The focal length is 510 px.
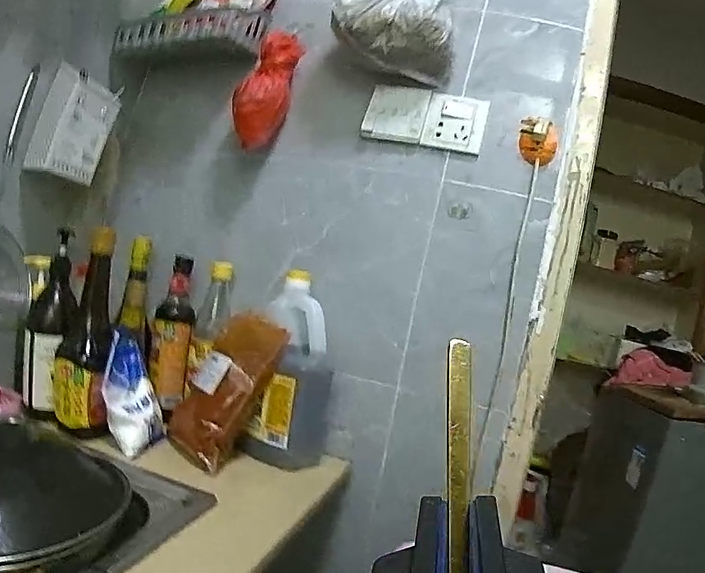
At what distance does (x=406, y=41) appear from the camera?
0.64m

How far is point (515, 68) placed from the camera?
679mm

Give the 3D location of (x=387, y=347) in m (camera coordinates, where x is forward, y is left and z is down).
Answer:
(0.699, -0.049, 0.085)

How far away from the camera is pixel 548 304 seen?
0.66 metres

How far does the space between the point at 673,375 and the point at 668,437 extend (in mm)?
696

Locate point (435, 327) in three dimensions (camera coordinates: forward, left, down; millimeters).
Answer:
(685, -114, 56)

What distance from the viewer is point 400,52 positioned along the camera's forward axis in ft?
2.13

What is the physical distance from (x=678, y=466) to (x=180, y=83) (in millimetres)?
1265

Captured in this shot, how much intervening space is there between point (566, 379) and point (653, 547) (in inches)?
39.56

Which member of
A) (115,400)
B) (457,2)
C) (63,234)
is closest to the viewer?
(115,400)

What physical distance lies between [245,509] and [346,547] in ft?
0.93

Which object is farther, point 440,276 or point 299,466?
point 440,276

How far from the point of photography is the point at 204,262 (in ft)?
2.55

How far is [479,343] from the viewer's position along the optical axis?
2.201ft

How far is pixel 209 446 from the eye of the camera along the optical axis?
0.58 metres

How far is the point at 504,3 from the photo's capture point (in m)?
0.69

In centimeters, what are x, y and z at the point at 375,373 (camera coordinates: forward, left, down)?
(70.1, -3.2, 12.2)

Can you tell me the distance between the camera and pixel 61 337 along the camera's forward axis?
600 millimetres

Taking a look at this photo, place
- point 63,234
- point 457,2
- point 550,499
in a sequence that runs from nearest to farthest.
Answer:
point 63,234
point 457,2
point 550,499

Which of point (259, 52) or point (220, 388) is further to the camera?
point (259, 52)

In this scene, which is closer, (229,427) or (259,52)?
(229,427)

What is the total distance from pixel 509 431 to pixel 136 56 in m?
0.88

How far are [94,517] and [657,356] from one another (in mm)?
1811
